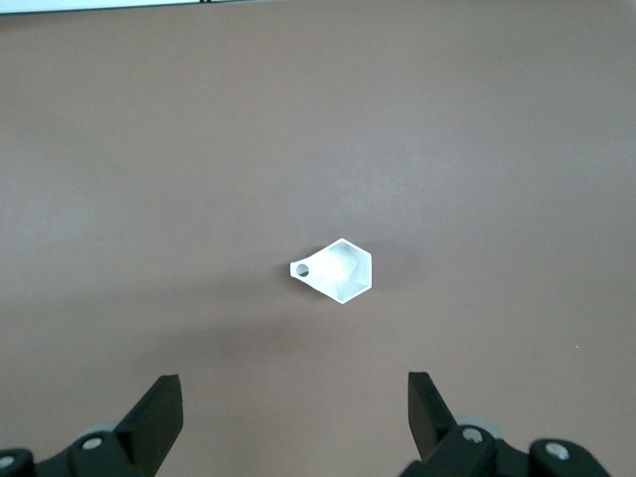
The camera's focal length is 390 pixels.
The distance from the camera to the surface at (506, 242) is 60 centimetres.
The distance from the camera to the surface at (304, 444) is 62 centimetres.
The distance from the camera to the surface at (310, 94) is 60 centimetres.
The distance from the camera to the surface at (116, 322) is 61 centimetres.
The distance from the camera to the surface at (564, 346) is 61 centimetres.
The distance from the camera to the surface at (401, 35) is 59 centimetres.
